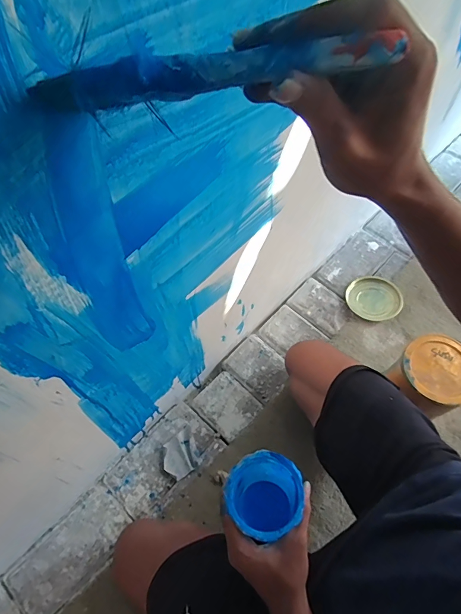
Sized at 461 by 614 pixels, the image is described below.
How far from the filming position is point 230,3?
0.318 m

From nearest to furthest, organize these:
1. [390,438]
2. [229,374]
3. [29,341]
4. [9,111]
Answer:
[9,111] < [29,341] < [390,438] < [229,374]

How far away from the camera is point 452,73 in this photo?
915 mm

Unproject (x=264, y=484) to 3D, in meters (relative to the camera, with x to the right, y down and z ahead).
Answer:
(0.047, 0.247, 0.521)

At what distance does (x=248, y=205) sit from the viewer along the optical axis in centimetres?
53.1

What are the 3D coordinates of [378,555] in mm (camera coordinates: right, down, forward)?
(159, 266, 401)

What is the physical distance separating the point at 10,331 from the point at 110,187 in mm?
164

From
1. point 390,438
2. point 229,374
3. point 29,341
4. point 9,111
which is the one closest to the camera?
point 9,111

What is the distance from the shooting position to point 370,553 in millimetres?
409

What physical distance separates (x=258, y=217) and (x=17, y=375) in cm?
38.2

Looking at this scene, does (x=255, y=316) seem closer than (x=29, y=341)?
No

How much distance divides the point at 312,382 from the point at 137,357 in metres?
0.301

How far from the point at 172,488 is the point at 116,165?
600 mm

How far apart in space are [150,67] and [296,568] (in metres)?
0.479

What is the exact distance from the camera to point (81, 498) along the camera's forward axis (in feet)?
2.348

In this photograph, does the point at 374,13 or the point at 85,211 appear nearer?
the point at 374,13

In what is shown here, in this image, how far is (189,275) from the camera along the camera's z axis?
0.530m

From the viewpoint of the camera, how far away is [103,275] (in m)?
0.402

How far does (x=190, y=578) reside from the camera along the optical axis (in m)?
0.530

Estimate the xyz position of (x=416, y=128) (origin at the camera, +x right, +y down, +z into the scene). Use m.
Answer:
(0.103, -0.099, 0.209)

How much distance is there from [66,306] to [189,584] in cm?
42.6

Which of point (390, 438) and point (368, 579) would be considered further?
point (390, 438)

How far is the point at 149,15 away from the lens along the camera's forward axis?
275 mm
